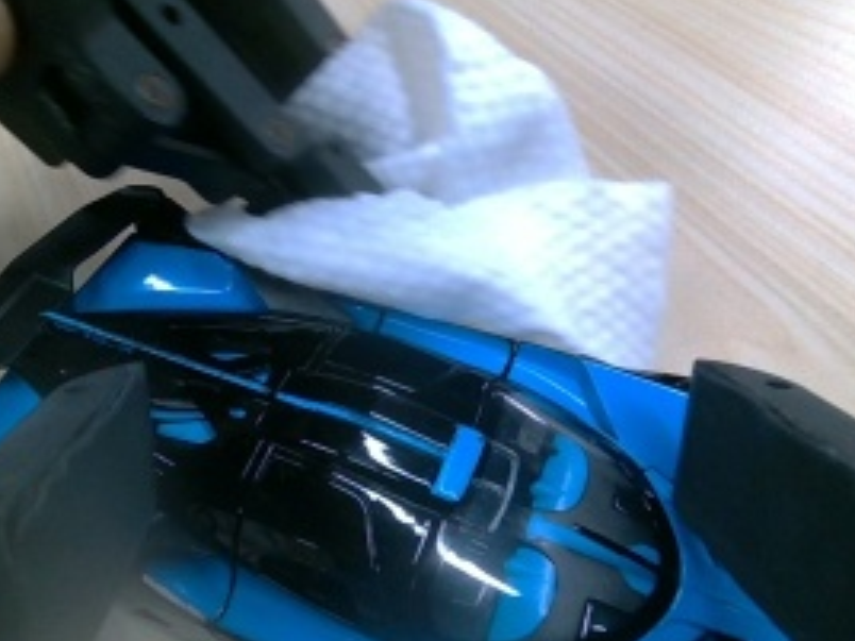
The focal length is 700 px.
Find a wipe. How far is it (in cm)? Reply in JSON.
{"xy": [505, 243], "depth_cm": 11.9}
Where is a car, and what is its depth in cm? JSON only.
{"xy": [419, 550], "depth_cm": 9.2}
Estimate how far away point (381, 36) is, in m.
0.125
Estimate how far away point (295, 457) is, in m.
0.097
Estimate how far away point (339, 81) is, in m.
0.125
